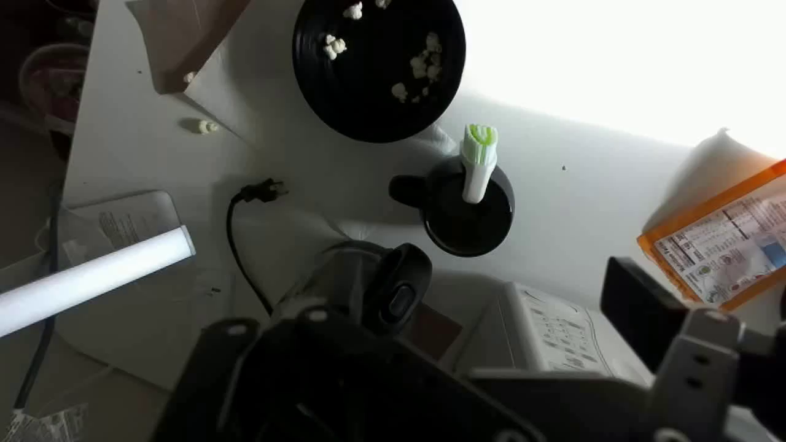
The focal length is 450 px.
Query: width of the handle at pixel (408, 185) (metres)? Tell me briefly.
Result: Approximately 0.040 m.
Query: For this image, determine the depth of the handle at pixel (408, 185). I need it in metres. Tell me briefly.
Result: About 0.483 m.
